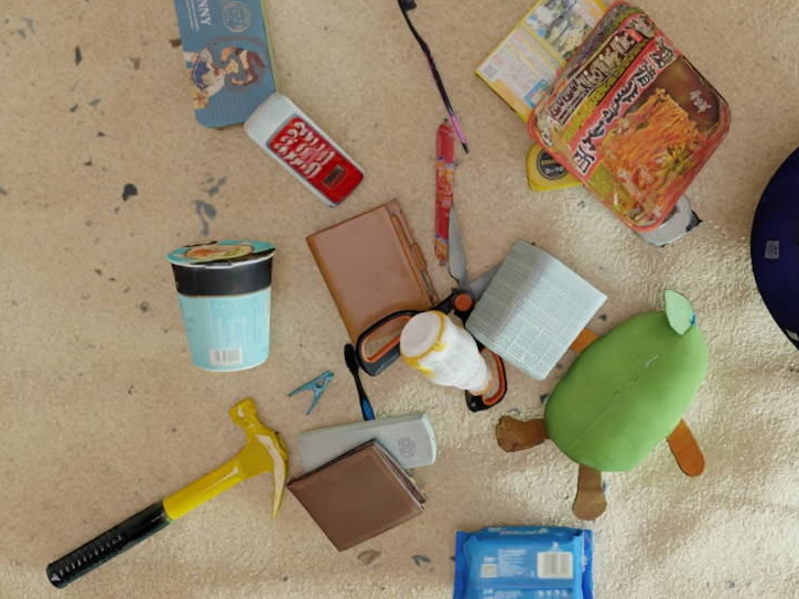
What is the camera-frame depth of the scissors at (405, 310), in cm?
106.9
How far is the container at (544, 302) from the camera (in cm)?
103.6
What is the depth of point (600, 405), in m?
1.020
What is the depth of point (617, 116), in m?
0.967
